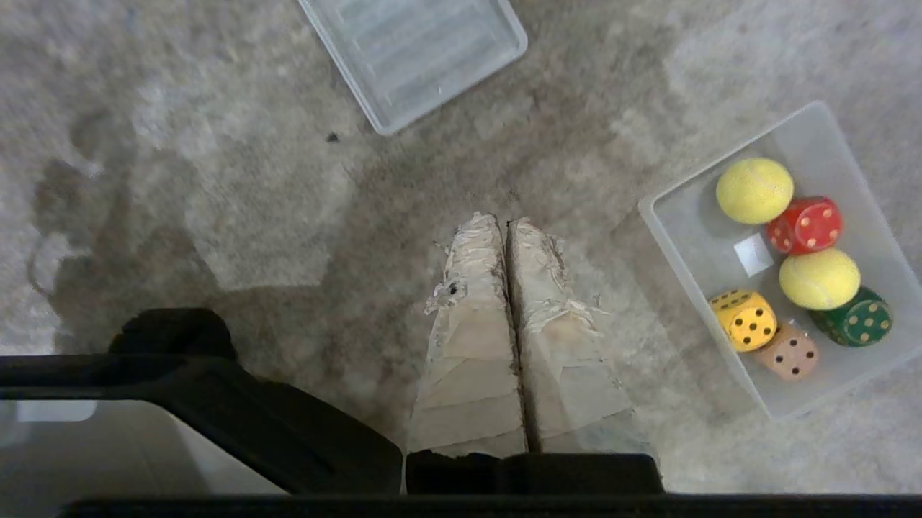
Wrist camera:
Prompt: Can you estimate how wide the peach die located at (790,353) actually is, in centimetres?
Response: Probably around 4.8 cm.

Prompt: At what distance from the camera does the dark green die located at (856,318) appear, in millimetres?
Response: It's roughly 444 mm from the lens.

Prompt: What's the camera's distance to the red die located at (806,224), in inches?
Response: About 17.1 in.

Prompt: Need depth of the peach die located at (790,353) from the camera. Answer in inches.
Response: Approximately 17.9 in.

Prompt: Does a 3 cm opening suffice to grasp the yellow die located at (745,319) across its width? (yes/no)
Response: No.

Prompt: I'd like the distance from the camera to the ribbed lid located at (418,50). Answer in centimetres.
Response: About 47.4 cm.

